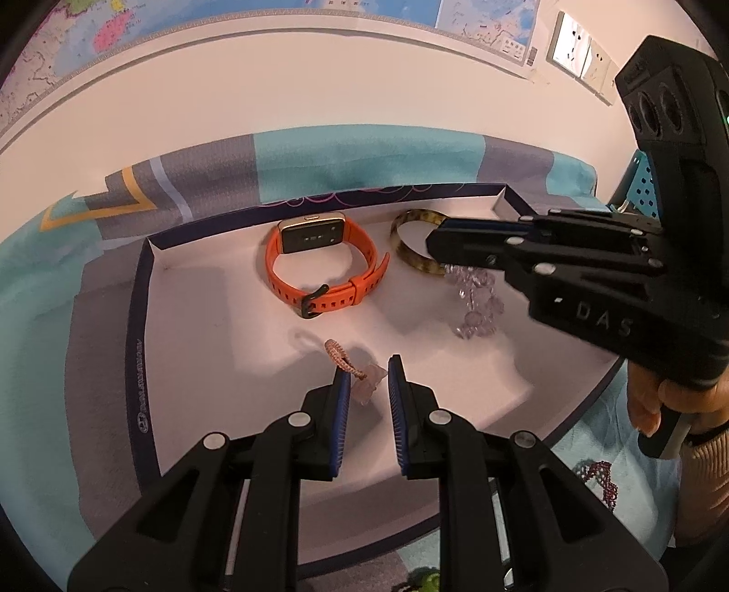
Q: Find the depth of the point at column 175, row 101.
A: Maybe 14.4 centimeters.
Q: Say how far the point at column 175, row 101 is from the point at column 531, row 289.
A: About 26.5 centimeters, straight-line.
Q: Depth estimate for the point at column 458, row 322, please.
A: Its depth is about 16.5 centimeters.
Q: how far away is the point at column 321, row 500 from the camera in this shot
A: Depth: 9.7 centimeters.
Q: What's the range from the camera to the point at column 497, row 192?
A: Somewhere near 23.3 centimeters.
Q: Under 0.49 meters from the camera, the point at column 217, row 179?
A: Yes
